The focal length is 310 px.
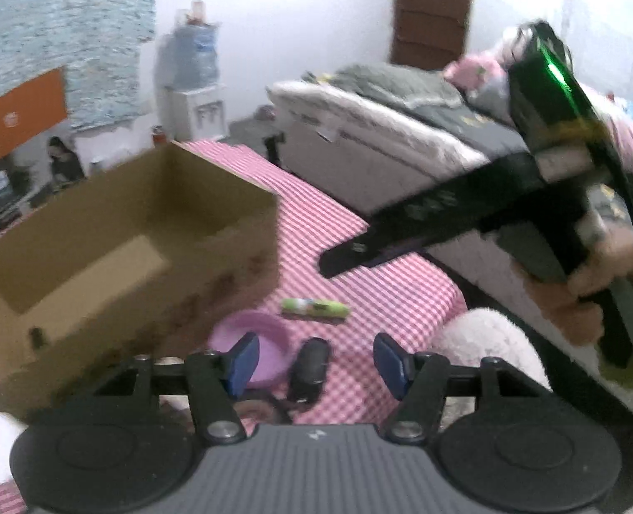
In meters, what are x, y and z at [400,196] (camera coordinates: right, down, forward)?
(0.190, -0.139, 0.683)

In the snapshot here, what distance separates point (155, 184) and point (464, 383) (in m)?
0.421

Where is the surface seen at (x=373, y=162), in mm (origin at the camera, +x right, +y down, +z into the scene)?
(131, -218, 690)

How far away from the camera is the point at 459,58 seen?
220.9 cm

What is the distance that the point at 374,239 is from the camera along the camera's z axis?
0.176 meters

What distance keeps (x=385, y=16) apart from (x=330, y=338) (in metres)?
3.260

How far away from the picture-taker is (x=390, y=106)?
68.5 cm

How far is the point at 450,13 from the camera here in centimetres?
199.1

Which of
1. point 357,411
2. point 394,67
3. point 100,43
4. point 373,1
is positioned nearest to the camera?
point 357,411

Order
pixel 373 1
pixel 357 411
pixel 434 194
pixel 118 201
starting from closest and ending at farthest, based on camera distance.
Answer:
pixel 434 194 < pixel 357 411 < pixel 118 201 < pixel 373 1

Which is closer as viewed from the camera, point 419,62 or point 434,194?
point 434,194

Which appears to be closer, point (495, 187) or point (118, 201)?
point (495, 187)

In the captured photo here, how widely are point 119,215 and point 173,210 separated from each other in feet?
0.281

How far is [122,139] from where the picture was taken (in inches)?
60.17

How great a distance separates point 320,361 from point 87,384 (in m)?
0.199

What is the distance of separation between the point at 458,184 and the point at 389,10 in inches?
131.27

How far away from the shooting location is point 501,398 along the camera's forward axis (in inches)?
2.55

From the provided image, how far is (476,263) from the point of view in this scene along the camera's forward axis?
1.988 ft

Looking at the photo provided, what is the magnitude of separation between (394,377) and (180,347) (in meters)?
0.217

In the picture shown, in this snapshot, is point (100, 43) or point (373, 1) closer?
point (100, 43)

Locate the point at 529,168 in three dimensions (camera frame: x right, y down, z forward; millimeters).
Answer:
(101, -43, 119)

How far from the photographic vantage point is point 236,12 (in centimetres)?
152.1

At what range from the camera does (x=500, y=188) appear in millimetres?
127
